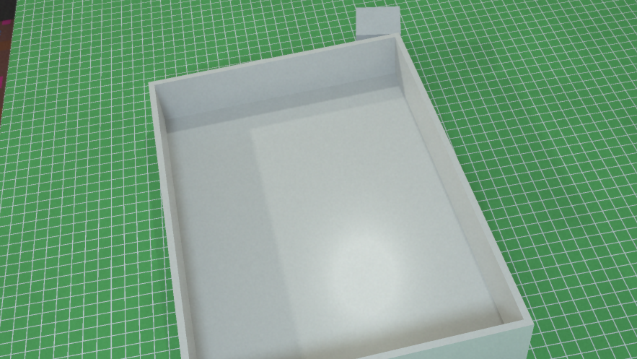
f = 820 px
Looking at this photo, what's the depth of the point at <149, 41>?
[A] 14.0 cm [B] 67.2 cm [C] 30.7 cm [D] 147.2 cm
[B]
How far from the tray at <326, 217> is the point at <480, 180>?
[A] 18.7 cm [B] 56.5 cm [C] 10.7 cm [D] 32.5 cm
[C]
nearer the camera? the point at <395, 97> or the point at <376, 258>
[A] the point at <395, 97> [B] the point at <376, 258>
[B]
How far from the camera would you say the tray at <326, 217> is?
[A] 53.2 cm [B] 164.3 cm [C] 30.2 cm [D] 93.5 cm
[A]
At what distance from the camera does the point at <480, 180> appear?
[A] 54.7 cm [B] 25.3 cm
[A]
How far away does the point at <297, 217> sit from the point where this was shot?
[A] 25.1 cm [B] 53.3 cm [C] 113.4 cm [D] 11.8 cm
[B]
Ranking the point at <331, 23> and the point at <493, 219> by distance from the camera, which comes out farther?
[A] the point at <331, 23> [B] the point at <493, 219>
[A]
